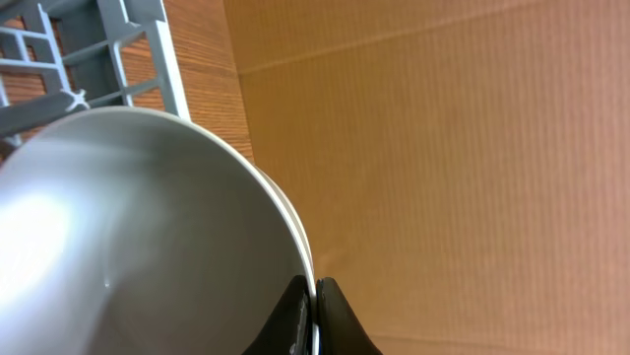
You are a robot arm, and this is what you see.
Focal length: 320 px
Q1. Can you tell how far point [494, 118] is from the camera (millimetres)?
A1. 356 mm.

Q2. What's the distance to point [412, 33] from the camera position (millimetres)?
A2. 368 mm.

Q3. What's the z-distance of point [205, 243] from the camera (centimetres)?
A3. 12.4 cm.

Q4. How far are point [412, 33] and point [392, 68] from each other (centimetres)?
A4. 4.5 cm.

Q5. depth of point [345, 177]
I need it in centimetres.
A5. 41.8 cm.

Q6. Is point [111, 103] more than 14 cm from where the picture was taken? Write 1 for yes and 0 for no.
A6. 1

